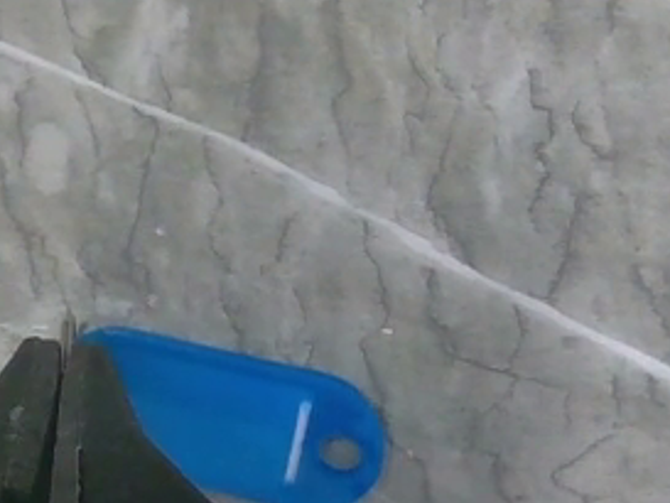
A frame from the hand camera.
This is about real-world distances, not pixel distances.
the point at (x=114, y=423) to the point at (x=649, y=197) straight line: 7.6 centimetres
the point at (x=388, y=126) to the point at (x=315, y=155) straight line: 1.0 centimetres
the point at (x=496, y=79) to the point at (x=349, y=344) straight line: 4.1 centimetres
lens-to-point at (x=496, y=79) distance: 14.3 centimetres
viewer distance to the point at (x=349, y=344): 15.3 centimetres
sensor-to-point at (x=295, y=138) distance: 14.6 centimetres
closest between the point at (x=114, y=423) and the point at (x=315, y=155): The point at (x=114, y=423)
